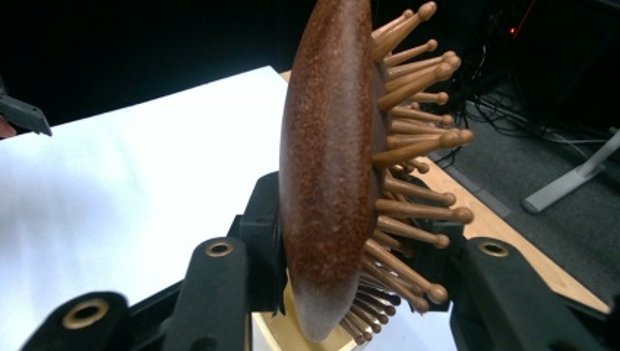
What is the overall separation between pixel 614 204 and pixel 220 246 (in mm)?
1880

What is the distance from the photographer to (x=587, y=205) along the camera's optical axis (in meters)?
1.363

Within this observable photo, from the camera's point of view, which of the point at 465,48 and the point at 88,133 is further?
the point at 465,48

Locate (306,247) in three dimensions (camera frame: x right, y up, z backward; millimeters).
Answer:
(-1, -15, -66)

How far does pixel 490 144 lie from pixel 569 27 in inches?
21.99

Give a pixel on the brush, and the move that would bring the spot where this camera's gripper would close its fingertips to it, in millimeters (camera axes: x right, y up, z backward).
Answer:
[329, 168], offset (-5, 8, 50)

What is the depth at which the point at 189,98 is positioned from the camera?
52.4cm

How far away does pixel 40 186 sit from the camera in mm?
392

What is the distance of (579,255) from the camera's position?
120.7 centimetres

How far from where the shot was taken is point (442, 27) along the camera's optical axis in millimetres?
1372

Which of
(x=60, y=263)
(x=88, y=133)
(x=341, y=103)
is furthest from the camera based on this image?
(x=88, y=133)

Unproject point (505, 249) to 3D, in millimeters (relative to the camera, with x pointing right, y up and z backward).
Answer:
(43, -16, -69)

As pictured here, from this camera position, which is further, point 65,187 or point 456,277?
point 65,187

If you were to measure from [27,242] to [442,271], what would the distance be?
43.5cm

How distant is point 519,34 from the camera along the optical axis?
63.66 inches

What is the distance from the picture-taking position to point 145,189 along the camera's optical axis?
401mm

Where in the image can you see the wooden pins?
[408, 116]

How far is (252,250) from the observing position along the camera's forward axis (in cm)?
7.6

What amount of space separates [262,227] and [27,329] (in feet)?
1.158
